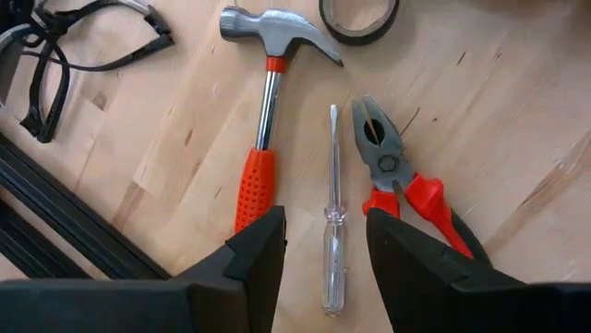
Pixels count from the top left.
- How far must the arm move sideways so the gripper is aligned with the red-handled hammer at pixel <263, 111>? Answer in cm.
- left: 3.2 centimetres
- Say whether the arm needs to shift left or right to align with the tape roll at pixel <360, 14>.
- right
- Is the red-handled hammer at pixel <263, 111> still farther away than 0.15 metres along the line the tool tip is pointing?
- no
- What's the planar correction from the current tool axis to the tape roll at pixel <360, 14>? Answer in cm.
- right: 2.6 centimetres, then up: 8.1 centimetres
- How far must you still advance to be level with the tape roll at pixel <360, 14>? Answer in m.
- about 0.095 metres
